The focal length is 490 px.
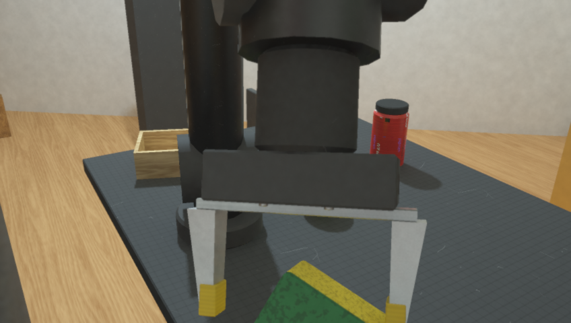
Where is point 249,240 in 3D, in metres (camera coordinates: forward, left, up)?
(0.717, 0.053, -0.116)

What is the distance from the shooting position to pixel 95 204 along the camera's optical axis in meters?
2.716

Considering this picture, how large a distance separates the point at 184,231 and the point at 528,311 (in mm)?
462

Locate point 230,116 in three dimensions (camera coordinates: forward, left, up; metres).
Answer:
(0.643, 0.072, 0.059)

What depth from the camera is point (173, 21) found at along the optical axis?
2796 mm

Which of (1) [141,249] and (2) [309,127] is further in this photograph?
(1) [141,249]

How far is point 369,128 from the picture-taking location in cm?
117.6

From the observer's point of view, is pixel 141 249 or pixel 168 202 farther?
pixel 168 202

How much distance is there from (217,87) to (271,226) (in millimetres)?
254

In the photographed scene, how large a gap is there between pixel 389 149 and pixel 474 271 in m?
0.331

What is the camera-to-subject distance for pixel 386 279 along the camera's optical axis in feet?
2.118

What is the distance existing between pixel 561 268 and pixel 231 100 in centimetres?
50.6

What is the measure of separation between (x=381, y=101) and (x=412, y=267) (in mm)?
733

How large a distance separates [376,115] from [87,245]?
73.85 inches

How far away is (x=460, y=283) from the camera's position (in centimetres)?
64.0

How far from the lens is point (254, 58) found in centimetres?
27.5

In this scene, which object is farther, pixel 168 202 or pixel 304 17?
pixel 168 202

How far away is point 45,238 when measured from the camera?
239.6 centimetres

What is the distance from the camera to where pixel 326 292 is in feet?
0.814

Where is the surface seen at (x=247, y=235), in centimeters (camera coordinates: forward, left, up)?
(70.9, 5.5, -10.7)

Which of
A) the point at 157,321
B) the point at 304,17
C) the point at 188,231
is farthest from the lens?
the point at 157,321

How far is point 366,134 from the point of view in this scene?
1143 millimetres

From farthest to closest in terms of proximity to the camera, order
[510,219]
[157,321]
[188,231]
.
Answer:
[157,321] → [510,219] → [188,231]
